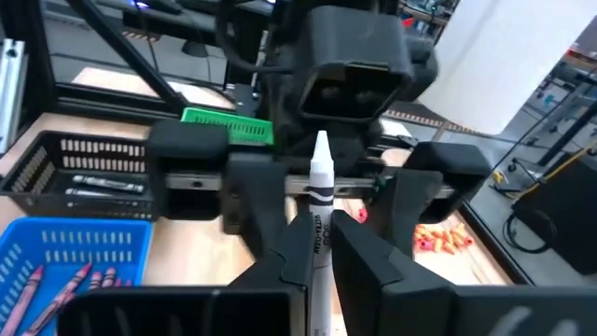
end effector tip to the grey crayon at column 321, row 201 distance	11 millimetres.
